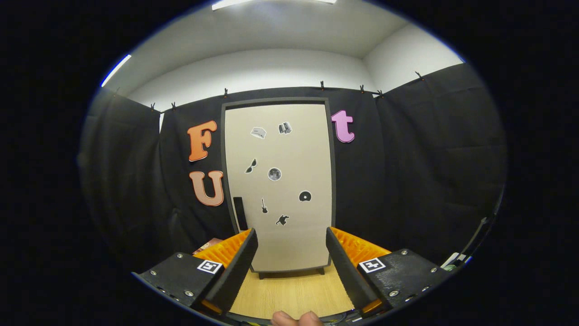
### Under 30 cm from the camera, pixel column 332, row 182? Answer yes or no.
no

### Need the farther of the dark vertical handle @ column 239, row 213 and pixel column 195, row 109 from the camera.
pixel column 195, row 109

### Pixel column 206, row 93 or the shoe cabinet @ column 279, row 181: which one is farther away from the camera?
pixel column 206, row 93

### From where this photo was taken, how far away is pixel column 283, row 78? I need it in centimeters. Leave out the unit.
129.0

### Can you tell how far pixel column 177, row 222 is from the camera? I need it in centimeters. Leave out the unit.
91.7

### Is the distance from the camera to pixel column 171, row 139 smaller than the distance from the camera to pixel column 288, row 135? Answer yes or no.
no

